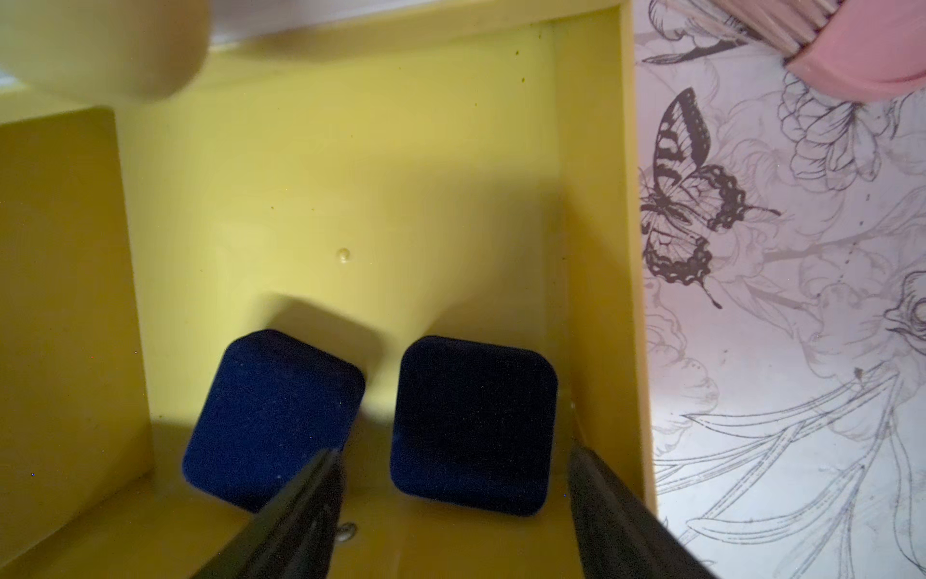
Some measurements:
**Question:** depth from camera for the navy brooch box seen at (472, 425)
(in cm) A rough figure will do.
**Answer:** Around 12 cm

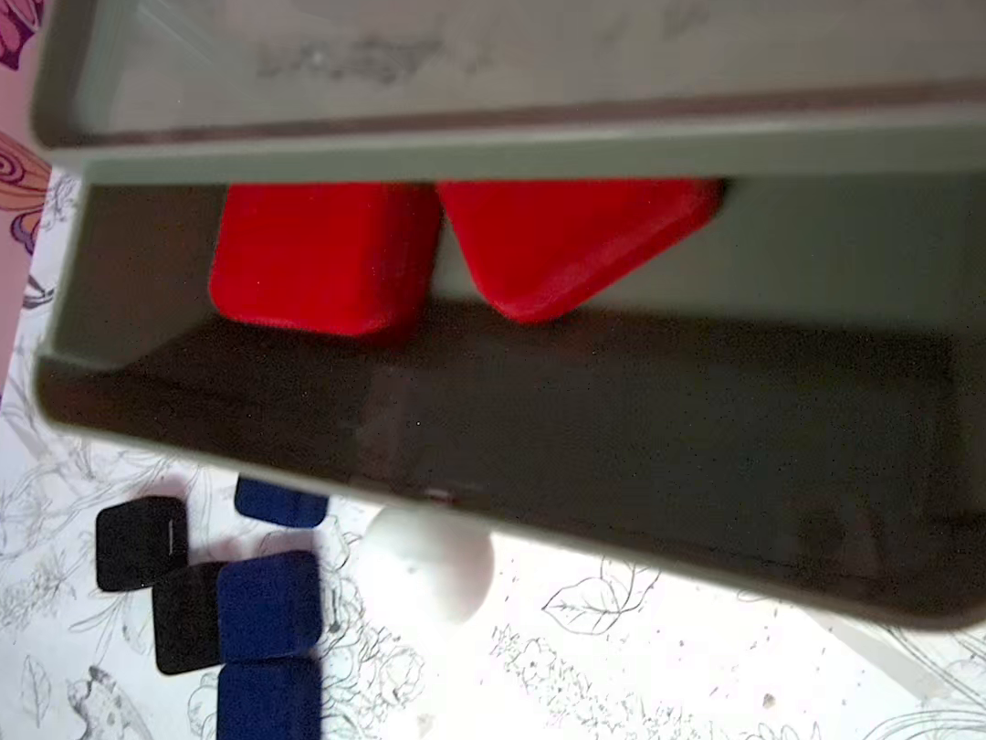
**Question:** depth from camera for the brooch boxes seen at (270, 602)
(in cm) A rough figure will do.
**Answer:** Around 35 cm

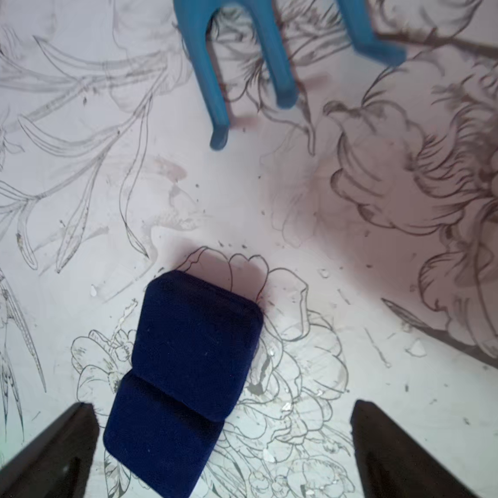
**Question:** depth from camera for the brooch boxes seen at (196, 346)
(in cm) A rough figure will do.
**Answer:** Around 13 cm

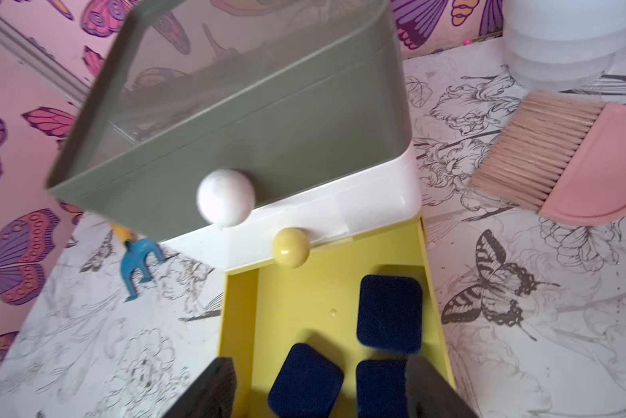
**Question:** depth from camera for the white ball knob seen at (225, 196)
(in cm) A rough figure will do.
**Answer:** Around 13 cm

